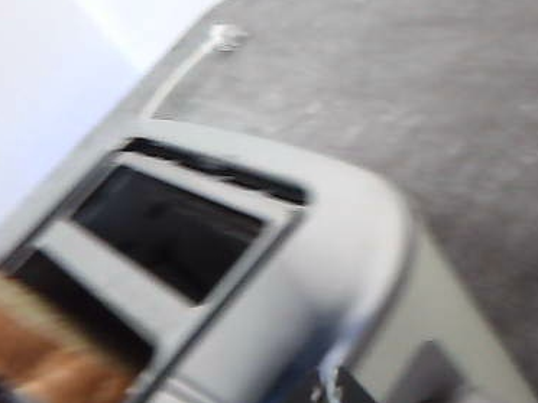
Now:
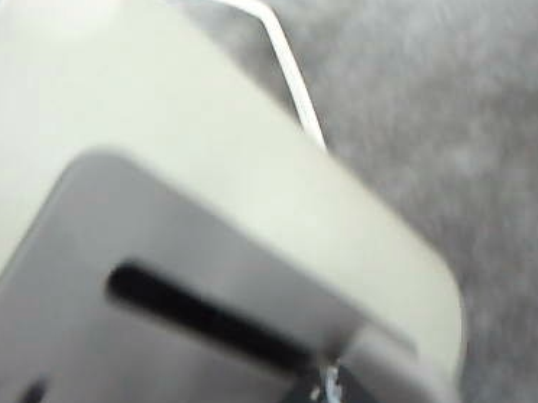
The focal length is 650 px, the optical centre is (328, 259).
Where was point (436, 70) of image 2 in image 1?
[533, 266]
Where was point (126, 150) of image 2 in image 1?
[437, 336]
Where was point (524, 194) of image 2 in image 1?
out of view
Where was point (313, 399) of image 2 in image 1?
on the gripper
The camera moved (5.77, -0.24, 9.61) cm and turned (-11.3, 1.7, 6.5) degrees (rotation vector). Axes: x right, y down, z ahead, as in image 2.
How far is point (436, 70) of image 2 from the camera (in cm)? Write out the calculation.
Match in image 1: (533, 266)
Lens distortion: small
With the camera's turn undone = (533, 266) rotated by (11.3, -1.7, -6.5) degrees = (508, 114)
Shift in x = 508 - 436 = 72 px
Pixels from centre = 508 - 328 = 180 px
Depth = (focal length · move right - pixels from centre · move ahead) / shift = (650 · 5.77 - 180 · 9.61) / 72 = (3750.5 - 1729.8) / 72 = 2020.7 / 72 = 28.1 cm
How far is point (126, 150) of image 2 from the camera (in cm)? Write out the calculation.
Match in image 1: (437, 336)
Lens distortion: small
With the camera's turn undone = (437, 336) rotated by (11.3, -1.7, -6.5) degrees = (418, 196)
Shift in x = 418 - 126 = 292 px
Pixels from centre = 418 - 328 = 90 px
Depth = (focal length · move right - pixels from centre · move ahead) / shift = (650 · 5.77 - 90 · 9.61) / 292 = (3750.5 - 864.9) / 292 = 2885.6 / 292 = 9.9 cm
